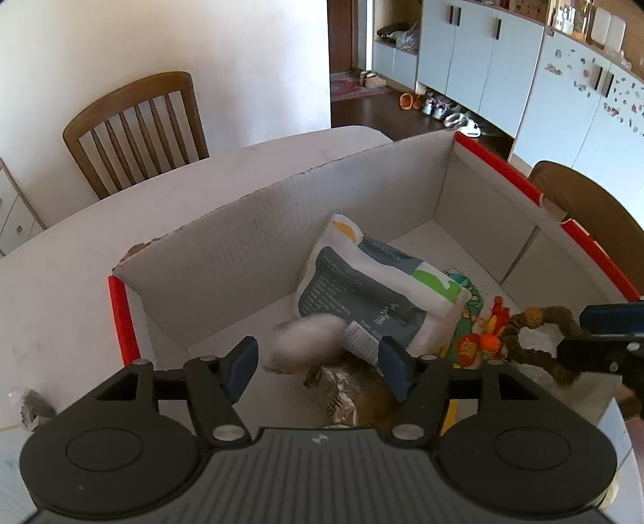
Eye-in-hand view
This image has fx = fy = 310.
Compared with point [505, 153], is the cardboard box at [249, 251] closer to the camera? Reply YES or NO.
YES
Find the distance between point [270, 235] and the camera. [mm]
202 mm
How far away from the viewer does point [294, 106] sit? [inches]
43.1 in
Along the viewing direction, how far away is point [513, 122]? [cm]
148.2 cm
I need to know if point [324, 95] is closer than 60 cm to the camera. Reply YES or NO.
NO
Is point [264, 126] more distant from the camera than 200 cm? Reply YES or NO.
NO
